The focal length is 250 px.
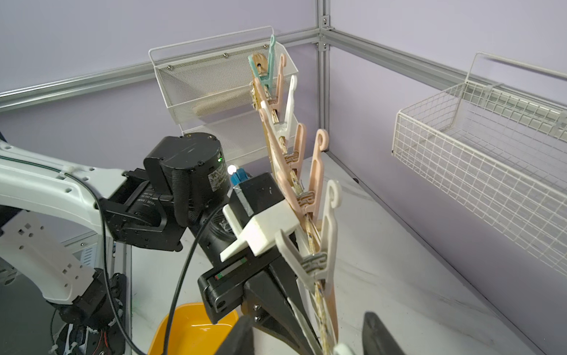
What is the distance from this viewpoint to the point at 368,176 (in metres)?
0.803

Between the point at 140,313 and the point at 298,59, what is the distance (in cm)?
78.0

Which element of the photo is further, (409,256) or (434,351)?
(409,256)

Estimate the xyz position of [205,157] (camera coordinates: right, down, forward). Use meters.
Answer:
(-0.074, -0.017, 0.248)

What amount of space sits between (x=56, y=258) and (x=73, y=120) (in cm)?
33.9

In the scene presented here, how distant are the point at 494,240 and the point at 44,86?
1.005 meters

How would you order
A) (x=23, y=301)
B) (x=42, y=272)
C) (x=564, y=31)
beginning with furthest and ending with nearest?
(x=23, y=301)
(x=42, y=272)
(x=564, y=31)

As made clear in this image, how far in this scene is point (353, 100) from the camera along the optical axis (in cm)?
75.1

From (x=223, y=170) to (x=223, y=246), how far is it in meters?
0.073

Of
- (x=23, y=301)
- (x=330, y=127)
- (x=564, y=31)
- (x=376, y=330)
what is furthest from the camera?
(x=330, y=127)

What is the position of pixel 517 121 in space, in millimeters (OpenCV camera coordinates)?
(362, -80, 352)

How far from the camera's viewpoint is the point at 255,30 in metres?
0.698

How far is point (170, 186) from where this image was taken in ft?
0.877

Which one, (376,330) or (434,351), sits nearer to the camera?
(376,330)

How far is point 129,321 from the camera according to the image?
1.931 ft

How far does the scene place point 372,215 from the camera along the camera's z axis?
2.359 ft

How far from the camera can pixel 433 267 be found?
1.880 ft

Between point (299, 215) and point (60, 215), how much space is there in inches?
12.94

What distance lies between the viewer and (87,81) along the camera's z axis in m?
0.610

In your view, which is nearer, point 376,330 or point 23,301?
point 376,330

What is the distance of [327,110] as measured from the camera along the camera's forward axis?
0.909 m

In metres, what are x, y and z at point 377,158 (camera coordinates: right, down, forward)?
(0.288, -0.053, 0.727)

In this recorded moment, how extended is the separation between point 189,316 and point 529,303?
0.697 metres
